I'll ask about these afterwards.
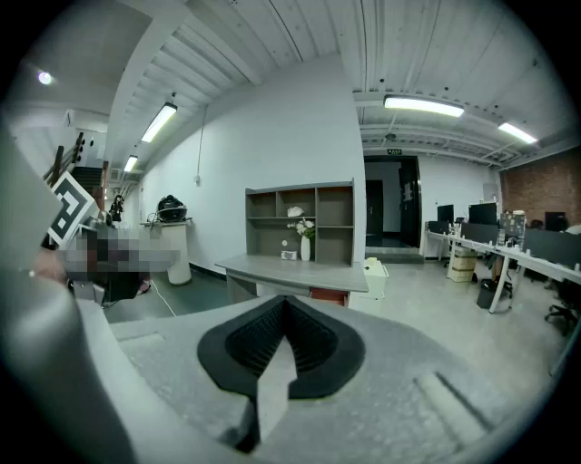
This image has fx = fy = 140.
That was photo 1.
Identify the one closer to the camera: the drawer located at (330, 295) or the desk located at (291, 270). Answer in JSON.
{"value": "drawer"}
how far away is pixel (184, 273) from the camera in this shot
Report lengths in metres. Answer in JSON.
{"value_m": 1.408}
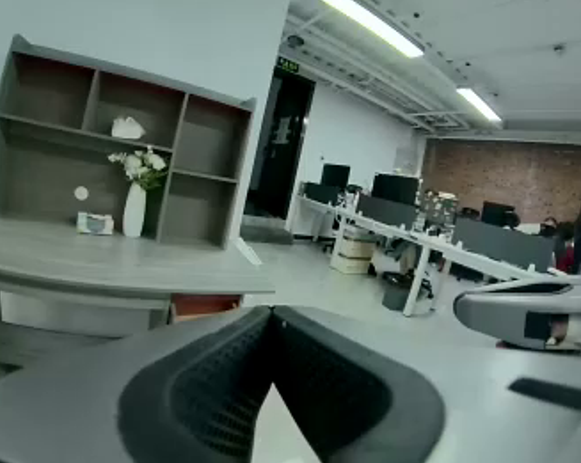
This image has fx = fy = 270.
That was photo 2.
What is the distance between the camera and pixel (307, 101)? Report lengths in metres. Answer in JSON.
{"value_m": 3.979}
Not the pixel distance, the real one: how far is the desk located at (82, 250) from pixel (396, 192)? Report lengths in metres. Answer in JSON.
{"value_m": 2.791}
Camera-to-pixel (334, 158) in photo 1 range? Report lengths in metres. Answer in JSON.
{"value_m": 0.952}
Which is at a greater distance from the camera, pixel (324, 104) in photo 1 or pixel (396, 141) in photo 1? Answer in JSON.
{"value": "pixel (396, 141) in photo 1"}
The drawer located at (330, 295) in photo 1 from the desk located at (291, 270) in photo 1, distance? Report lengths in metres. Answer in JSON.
{"value_m": 0.275}
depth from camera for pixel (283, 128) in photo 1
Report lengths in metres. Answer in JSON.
{"value_m": 1.084}
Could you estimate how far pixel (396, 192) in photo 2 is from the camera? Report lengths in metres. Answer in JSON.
{"value_m": 2.785}
